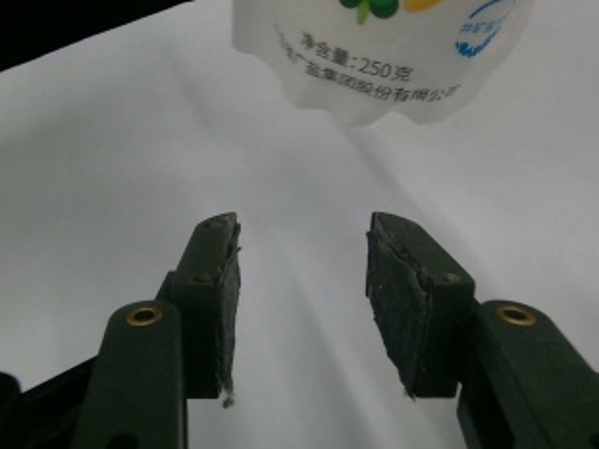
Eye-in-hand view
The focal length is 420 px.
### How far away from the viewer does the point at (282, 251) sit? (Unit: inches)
Looks like 7.1in.

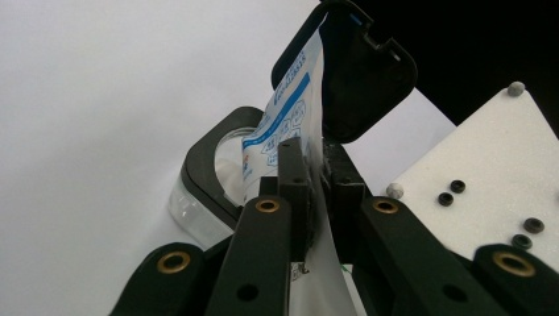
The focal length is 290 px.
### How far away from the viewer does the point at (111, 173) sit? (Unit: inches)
Looks like 8.4in.

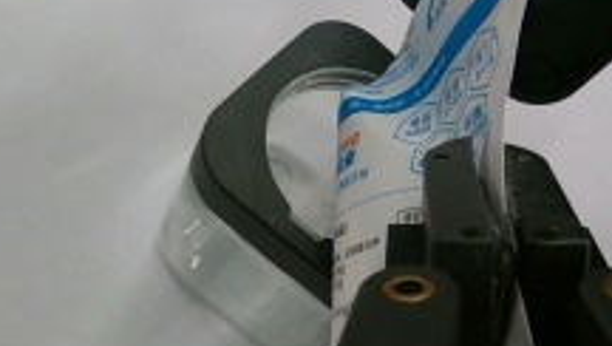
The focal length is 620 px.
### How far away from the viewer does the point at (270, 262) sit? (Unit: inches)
Looks like 6.5in.

